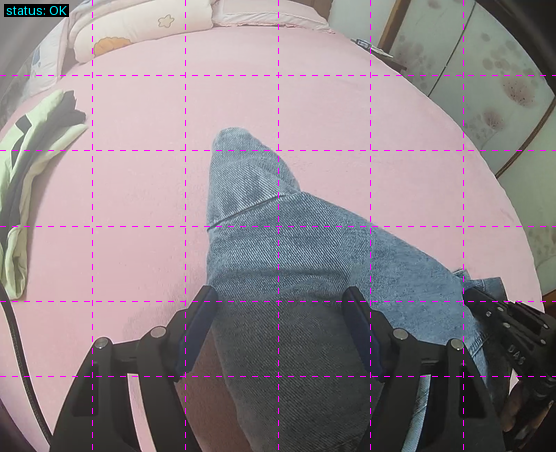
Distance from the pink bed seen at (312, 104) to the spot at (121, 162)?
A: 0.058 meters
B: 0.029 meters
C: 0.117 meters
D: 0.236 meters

D: 0.236 meters

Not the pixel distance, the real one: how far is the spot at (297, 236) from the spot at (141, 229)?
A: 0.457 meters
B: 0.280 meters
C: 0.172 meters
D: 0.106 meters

D: 0.106 meters

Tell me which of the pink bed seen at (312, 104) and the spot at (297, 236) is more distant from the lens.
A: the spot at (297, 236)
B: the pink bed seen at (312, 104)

B: the pink bed seen at (312, 104)

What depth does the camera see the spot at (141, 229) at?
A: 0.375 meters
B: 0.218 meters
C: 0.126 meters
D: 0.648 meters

C: 0.126 meters

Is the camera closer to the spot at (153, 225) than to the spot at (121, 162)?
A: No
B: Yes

B: Yes

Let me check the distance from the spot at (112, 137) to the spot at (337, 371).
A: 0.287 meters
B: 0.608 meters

A: 0.287 meters

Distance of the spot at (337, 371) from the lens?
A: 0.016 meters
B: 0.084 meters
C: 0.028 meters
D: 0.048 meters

B: 0.084 meters

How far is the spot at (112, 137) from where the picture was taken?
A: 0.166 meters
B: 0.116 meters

A: 0.166 meters

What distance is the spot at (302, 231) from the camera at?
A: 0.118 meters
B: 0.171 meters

A: 0.118 meters

